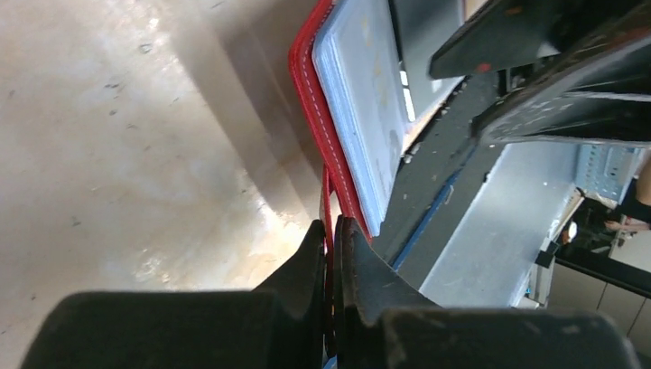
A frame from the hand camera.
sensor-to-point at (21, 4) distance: 8.8 cm
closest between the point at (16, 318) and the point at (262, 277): The point at (16, 318)
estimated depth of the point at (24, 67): 9.2 cm
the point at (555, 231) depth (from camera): 76.0 cm
